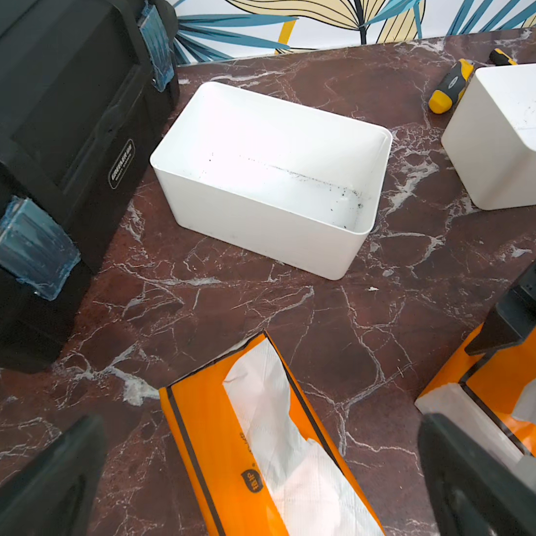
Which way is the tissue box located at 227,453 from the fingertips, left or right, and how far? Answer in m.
left 0.021
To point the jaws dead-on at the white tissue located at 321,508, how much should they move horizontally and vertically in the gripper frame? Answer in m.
right 0.036 and down 0.133
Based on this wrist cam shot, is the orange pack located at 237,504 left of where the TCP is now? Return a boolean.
True
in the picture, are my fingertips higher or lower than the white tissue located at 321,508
Higher
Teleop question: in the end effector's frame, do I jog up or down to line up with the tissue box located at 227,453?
down
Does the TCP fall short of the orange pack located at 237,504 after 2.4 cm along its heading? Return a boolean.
True
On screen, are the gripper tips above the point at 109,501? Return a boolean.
True
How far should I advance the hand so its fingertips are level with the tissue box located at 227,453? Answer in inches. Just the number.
2.6
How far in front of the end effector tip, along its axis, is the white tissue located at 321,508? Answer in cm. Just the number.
4.5
